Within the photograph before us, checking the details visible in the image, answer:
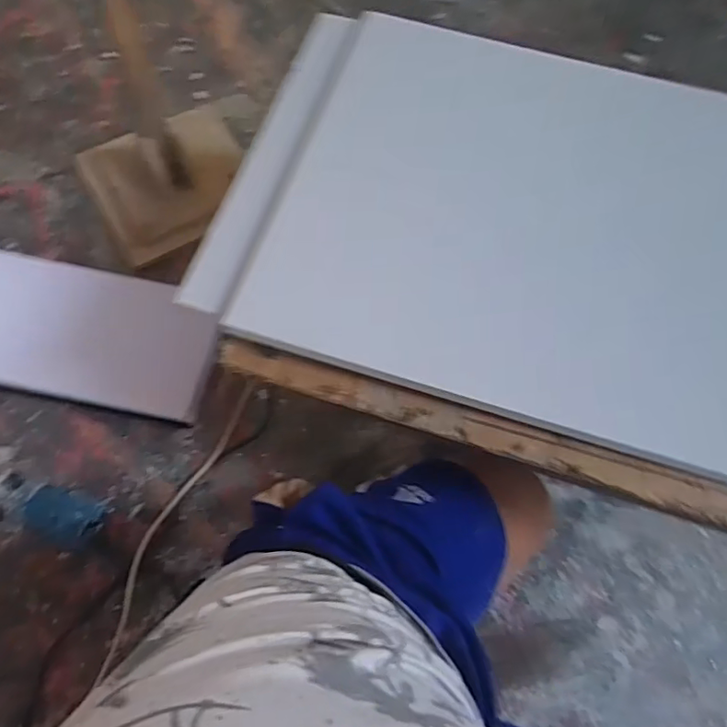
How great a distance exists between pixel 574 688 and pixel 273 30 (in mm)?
1505

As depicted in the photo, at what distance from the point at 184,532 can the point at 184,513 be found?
0.042 metres

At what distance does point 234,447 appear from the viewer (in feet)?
3.099

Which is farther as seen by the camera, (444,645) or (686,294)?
(686,294)

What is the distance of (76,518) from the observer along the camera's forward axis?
82.0 cm

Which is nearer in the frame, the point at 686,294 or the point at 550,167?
the point at 686,294

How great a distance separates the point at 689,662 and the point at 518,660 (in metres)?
0.258

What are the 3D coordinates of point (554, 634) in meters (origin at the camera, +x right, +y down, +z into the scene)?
(0.280, 0.398, 0.835)

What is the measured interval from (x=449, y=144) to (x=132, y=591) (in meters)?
0.797

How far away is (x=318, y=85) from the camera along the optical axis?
70.7cm

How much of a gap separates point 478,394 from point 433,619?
17.67 inches

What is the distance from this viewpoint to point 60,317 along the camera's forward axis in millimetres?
1024

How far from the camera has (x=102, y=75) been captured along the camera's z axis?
131.8 centimetres

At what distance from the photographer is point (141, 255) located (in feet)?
3.576

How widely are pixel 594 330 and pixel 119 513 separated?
79.1 cm

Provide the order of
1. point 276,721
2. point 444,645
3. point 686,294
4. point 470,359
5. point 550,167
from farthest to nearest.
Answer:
point 470,359 → point 550,167 → point 686,294 → point 444,645 → point 276,721

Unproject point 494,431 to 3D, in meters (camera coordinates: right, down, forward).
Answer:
(0.129, 0.067, 0.556)

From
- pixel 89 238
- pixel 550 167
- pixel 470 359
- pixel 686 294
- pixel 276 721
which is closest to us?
pixel 276 721

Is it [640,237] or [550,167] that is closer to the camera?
[640,237]

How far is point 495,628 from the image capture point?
0.835m

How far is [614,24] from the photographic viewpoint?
1.458 metres

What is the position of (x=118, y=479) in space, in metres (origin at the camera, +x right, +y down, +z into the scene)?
(-0.414, 0.196, 0.927)

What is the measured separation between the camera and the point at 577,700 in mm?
801
